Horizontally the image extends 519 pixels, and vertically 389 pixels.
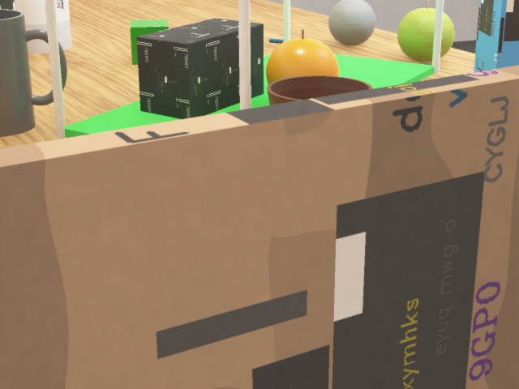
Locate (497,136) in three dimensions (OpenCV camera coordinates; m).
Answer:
(0.111, -0.027, 0.418)

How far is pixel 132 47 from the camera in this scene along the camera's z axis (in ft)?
3.81

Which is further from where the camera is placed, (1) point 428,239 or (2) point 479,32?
(2) point 479,32

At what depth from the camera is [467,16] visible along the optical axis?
457.2 cm

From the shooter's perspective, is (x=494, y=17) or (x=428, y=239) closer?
(x=428, y=239)

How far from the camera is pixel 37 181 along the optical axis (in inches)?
12.18

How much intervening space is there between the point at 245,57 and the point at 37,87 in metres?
0.42

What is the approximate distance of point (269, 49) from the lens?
1252 mm

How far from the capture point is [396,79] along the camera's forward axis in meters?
1.05

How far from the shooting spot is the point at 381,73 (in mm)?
1079

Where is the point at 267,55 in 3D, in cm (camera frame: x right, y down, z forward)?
(1.0, -18.3, 117.7)

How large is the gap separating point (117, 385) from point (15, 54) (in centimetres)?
57.7

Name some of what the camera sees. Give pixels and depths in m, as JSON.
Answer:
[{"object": "ball", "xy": [351, 22], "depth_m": 1.232}]

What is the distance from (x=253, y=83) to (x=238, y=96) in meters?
0.03

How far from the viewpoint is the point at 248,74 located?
2.412 feet

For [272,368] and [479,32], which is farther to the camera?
[479,32]

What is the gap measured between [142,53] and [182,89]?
0.192 feet

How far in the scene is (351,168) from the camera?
37.9 centimetres
